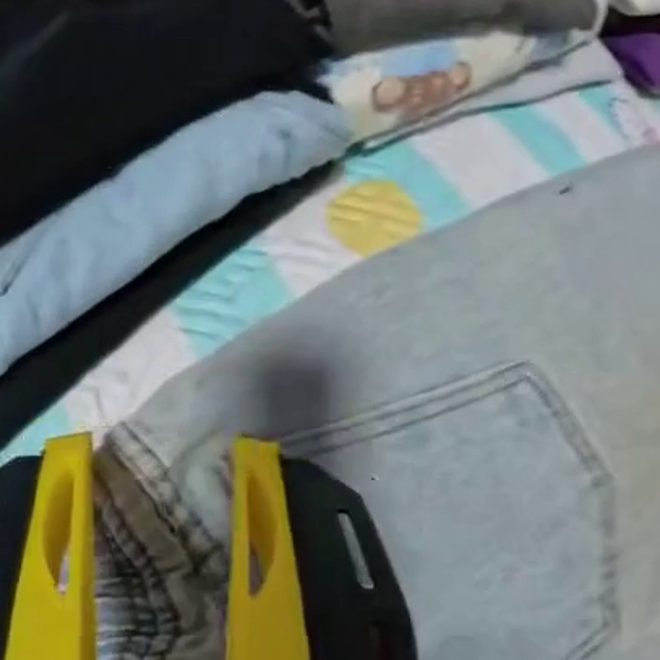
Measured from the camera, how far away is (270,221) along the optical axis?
1.016 ft

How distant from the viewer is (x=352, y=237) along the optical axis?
31.8 cm

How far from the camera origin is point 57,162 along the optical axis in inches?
8.00

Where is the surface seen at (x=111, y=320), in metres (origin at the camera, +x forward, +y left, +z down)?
(0.247, 0.126, -0.010)

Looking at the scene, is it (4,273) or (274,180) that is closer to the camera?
(4,273)

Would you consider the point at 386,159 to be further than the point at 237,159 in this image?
Yes

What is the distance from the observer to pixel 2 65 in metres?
0.21

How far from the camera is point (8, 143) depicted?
0.19 meters

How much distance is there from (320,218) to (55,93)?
18.3cm

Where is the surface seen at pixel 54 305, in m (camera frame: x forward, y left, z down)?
(0.213, 0.143, -0.019)

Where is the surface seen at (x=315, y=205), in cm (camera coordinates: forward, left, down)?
(32.4, 0.7, -8.7)

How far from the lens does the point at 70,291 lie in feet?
0.71

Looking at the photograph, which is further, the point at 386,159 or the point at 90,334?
the point at 386,159

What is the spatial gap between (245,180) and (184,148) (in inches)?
1.56

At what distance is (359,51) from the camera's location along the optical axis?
300 mm

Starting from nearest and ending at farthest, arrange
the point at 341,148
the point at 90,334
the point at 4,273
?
the point at 4,273
the point at 90,334
the point at 341,148

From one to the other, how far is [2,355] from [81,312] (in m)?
0.05

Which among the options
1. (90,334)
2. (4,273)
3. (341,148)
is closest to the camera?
(4,273)

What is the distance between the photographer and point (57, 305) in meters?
0.21

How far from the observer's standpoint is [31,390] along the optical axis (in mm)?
222

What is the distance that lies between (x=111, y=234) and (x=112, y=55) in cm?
10.6

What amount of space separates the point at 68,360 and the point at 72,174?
107mm

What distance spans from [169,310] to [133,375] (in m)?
0.05
